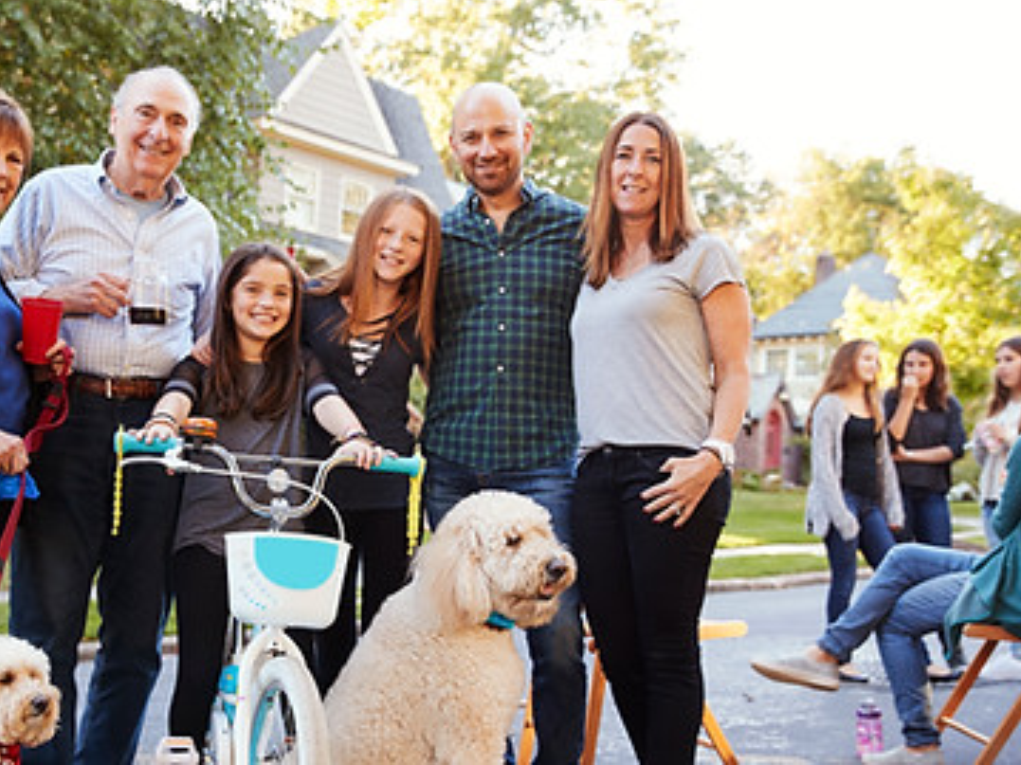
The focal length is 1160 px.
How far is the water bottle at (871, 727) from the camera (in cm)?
571.1
